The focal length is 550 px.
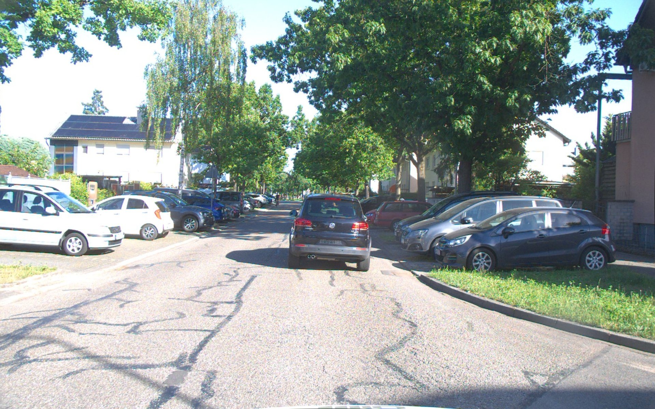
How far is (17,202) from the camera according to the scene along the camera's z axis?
46.6 ft

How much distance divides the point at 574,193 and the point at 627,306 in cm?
1926

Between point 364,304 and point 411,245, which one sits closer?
point 364,304

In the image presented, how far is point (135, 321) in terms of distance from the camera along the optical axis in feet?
22.6

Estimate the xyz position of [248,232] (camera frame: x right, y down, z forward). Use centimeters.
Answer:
(-383, 136, 2492)

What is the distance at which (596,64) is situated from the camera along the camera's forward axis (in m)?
16.5

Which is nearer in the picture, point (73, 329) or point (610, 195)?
point (73, 329)

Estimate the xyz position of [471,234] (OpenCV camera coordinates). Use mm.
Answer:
(3132, 715, 12470)

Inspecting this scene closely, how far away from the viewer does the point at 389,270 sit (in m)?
13.1

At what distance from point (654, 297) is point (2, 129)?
21746 mm

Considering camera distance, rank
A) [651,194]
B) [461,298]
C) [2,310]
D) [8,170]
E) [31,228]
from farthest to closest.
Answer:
[8,170] > [651,194] > [31,228] > [461,298] > [2,310]

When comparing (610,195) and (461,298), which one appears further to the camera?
(610,195)

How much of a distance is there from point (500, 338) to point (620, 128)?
18.6 meters

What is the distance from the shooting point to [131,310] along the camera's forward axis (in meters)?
7.68

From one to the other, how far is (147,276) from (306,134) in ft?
167

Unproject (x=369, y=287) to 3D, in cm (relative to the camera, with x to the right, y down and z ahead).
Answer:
(68, 152, 1012)

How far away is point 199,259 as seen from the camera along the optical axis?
14441mm

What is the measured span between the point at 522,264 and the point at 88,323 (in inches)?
363

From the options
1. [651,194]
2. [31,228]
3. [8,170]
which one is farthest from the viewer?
[8,170]

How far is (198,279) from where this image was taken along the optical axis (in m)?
10.7

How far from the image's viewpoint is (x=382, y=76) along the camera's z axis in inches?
761

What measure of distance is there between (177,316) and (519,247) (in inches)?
317

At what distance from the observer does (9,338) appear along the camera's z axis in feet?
20.1
